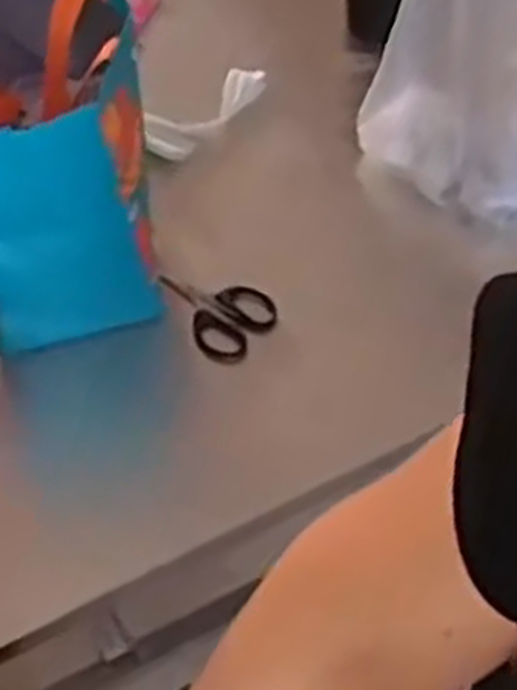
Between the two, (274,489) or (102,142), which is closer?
(102,142)

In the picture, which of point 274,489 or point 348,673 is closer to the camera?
point 348,673

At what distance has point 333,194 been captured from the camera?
101.7cm

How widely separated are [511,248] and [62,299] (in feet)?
1.252

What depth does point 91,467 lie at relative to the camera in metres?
1.029

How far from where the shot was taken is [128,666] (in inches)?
40.07

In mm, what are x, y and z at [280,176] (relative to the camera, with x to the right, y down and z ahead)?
(20, -153, 1029)

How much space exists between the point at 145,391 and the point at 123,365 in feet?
0.110

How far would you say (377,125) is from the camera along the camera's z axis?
3.301 ft

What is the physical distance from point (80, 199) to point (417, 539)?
442 mm

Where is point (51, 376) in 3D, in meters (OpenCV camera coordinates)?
(-0.178, 0.026, 0.990)

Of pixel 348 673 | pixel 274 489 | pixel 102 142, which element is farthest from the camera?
pixel 274 489

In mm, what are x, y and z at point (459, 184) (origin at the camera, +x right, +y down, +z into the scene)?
(175, -141, 990)

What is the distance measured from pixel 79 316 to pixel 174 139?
0.244 meters

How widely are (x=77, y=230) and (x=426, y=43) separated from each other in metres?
0.373

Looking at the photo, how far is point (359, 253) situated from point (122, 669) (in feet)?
1.364

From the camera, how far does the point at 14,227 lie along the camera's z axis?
0.796 metres

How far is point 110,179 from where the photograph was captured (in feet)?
2.546

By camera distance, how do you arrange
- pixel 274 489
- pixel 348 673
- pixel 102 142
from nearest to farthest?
pixel 348 673 < pixel 102 142 < pixel 274 489

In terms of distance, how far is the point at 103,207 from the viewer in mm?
795

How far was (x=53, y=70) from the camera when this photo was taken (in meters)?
0.875

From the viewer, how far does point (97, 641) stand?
1003 millimetres
